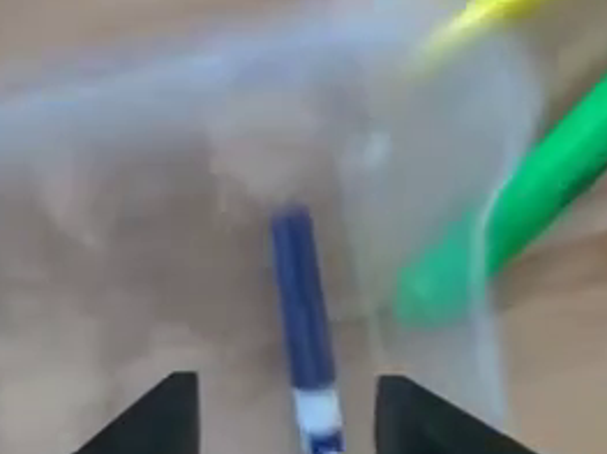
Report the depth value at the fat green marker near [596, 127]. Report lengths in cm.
20.1 cm from the camera.
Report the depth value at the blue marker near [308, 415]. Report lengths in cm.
20.8 cm from the camera.
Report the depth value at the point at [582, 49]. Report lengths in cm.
21.5 cm from the camera.
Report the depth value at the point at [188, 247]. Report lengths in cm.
19.9 cm from the camera.
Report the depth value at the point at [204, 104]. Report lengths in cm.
19.5 cm from the camera.
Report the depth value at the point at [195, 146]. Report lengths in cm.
19.6 cm from the camera.
